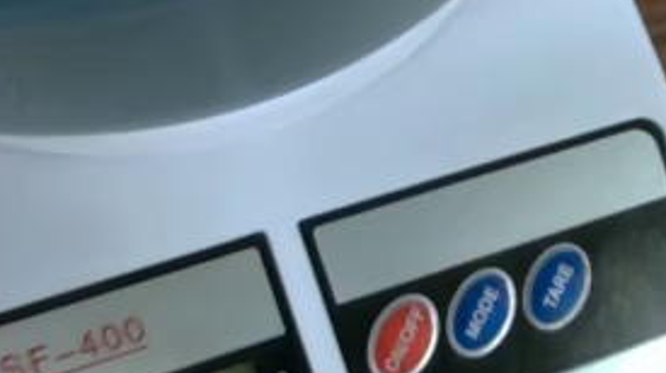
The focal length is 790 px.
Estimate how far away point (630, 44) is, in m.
0.148
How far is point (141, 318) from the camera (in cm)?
12.8
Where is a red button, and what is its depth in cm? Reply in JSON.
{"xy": [403, 340], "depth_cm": 13.5}
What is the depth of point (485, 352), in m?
0.138
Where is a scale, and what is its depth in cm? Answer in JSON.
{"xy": [333, 316], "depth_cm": 13.3}
